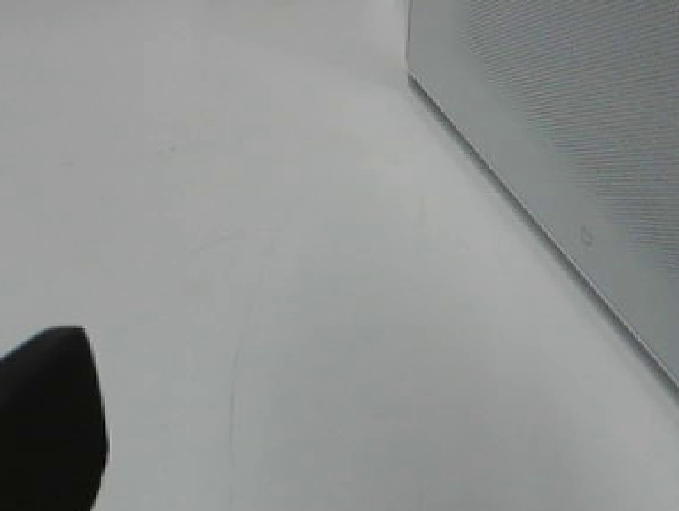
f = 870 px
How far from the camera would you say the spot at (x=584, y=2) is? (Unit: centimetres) about 36.0 centimetres
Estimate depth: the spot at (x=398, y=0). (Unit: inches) about 23.4 inches
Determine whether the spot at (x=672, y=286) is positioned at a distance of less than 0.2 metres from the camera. no
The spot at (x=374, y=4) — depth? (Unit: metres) about 0.591 metres
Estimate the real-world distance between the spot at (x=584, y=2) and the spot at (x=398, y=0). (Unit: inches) about 9.9 inches
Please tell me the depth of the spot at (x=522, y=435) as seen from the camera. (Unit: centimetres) about 39.1 centimetres
